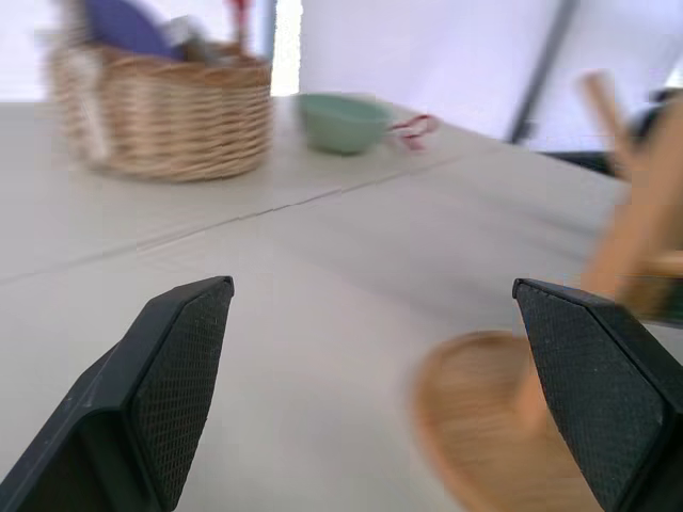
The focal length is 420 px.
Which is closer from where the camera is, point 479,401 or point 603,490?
point 603,490

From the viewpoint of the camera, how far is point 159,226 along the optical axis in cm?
31.5

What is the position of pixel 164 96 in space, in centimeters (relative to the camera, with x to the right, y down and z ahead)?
(-14.2, -13.0, 33.9)

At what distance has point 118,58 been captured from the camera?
0.326 m

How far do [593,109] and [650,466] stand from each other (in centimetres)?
17.0

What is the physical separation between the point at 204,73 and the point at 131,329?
0.325 m

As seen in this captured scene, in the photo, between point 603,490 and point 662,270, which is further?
point 662,270

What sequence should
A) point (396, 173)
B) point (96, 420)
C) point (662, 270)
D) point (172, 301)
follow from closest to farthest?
1. point (96, 420)
2. point (172, 301)
3. point (662, 270)
4. point (396, 173)

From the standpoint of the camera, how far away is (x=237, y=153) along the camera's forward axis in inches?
15.99

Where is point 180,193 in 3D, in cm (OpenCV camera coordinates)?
(-13.9, -5.5, 36.5)

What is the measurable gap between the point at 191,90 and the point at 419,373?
285 millimetres

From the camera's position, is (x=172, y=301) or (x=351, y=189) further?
(x=351, y=189)

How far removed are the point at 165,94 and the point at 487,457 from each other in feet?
1.108

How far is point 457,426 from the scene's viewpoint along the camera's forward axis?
192 millimetres

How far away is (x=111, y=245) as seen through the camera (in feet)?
0.938

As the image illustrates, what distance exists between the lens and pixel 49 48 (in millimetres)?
347

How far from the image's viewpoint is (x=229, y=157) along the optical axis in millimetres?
399

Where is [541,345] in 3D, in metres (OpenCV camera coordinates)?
(0.044, 0.019, 0.091)

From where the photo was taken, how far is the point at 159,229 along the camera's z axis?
0.312 m

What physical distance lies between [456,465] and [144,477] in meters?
0.147

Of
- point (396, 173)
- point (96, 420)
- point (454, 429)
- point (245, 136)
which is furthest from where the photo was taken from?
point (396, 173)

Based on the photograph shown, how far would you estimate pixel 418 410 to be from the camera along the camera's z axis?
19.6 cm

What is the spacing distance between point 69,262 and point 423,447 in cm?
23.5
